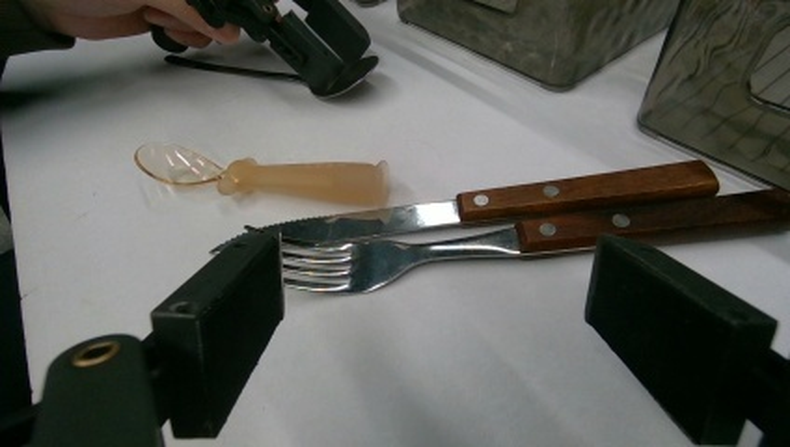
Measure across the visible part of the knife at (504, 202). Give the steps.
Actual size ~ 17.2 cm
Opposite edges: (281, 230), (713, 176)
Size in pixels = sqrt((713 - 281)**2 + (230 - 176)**2) = 435 px
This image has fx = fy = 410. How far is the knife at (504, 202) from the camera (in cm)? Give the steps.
Distance from the camera = focal length * actual size / size in pixels = 410 * 17.2 / 435 = 16.2 cm
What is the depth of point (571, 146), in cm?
18.9
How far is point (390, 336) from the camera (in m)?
0.140
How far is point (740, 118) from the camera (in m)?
0.154
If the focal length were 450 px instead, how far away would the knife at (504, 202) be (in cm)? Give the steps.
Distance from the camera = focal length * actual size / size in pixels = 450 * 17.2 / 435 = 17.8 cm
